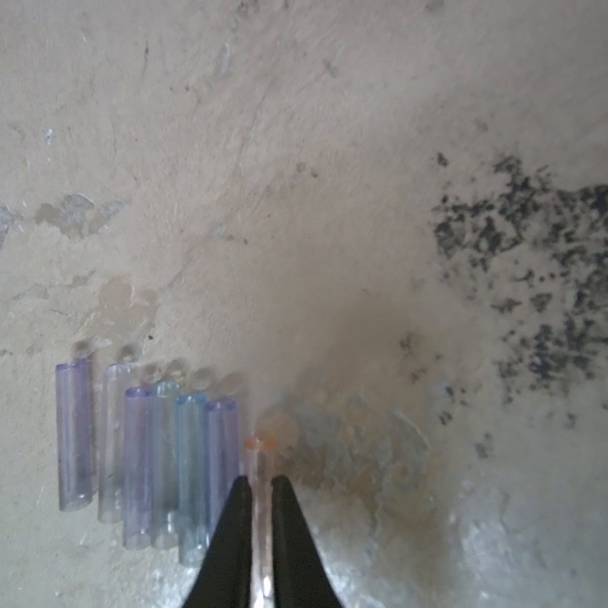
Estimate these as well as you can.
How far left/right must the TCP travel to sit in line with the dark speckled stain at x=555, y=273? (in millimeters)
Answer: Something like 74 mm to the right.
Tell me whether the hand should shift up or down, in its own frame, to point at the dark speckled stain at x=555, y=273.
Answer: Shift up.
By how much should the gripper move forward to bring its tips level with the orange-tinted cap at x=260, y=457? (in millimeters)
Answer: Something like 12 mm.
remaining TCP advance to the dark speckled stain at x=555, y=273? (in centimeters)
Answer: Looks like 1.9 cm.
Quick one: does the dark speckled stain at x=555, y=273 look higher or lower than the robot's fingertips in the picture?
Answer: The dark speckled stain at x=555, y=273 is higher in the picture.
